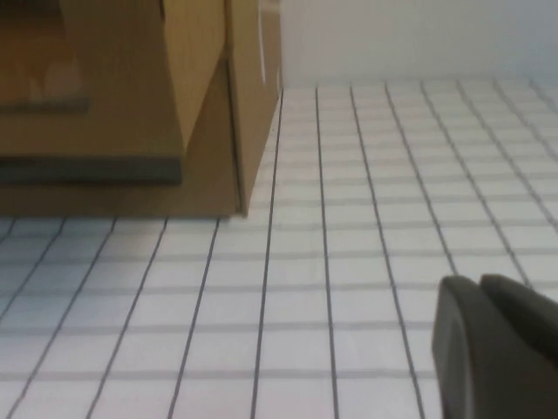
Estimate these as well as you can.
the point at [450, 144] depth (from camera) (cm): 59.1
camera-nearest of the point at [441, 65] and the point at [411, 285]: point at [411, 285]
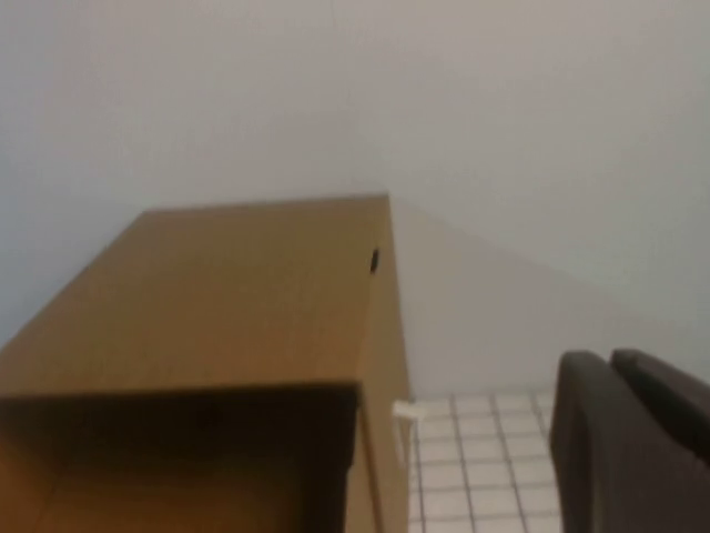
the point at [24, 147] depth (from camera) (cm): 66.4
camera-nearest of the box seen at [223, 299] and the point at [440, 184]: box seen at [223, 299]
